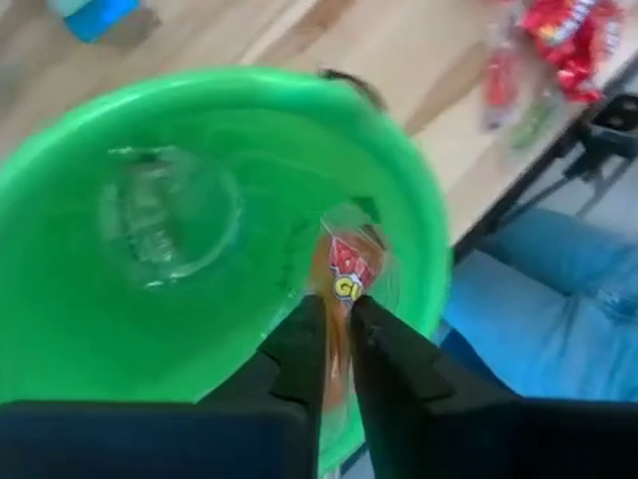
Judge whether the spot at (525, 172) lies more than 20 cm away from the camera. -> yes
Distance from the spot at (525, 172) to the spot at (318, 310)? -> 36.0 cm
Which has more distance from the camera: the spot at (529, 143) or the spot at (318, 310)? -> the spot at (529, 143)
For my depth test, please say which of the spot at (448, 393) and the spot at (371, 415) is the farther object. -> the spot at (371, 415)
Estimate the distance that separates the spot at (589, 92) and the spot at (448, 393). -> 38.9 cm
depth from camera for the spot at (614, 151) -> 36.4 cm
